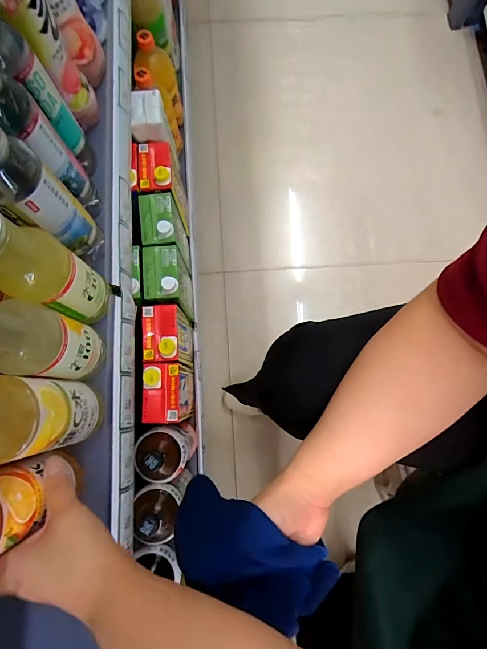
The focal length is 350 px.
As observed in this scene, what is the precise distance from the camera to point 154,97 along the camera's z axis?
0.62 m

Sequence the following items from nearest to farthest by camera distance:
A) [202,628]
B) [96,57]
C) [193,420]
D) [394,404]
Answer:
[202,628] → [394,404] → [96,57] → [193,420]

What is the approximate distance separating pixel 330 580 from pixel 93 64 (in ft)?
2.08

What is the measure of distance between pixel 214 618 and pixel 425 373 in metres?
0.24

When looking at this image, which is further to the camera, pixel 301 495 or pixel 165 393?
pixel 165 393

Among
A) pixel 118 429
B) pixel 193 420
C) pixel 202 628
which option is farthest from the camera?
pixel 193 420

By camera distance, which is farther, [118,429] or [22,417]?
[118,429]

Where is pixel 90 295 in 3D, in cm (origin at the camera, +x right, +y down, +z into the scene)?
(-15.9, -3.1, 36.7)

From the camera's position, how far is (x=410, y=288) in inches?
35.63

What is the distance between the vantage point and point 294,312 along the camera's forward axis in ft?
3.05

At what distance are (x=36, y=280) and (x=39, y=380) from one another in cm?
8.4

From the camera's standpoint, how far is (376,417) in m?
0.30

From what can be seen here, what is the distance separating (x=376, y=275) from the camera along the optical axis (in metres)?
0.92

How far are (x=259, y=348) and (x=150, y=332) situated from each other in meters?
0.40

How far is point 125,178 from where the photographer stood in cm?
47.0

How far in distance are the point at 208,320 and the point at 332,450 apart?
0.62m

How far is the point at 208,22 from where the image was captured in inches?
43.24

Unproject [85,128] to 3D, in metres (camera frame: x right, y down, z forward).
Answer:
(-0.196, -0.245, 0.440)

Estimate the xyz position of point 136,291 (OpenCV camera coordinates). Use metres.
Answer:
(-0.175, -0.054, 0.577)

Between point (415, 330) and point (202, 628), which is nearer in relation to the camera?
point (202, 628)

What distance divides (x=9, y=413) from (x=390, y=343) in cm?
30.5

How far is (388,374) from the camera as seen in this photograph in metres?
0.30

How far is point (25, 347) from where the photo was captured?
28.5cm
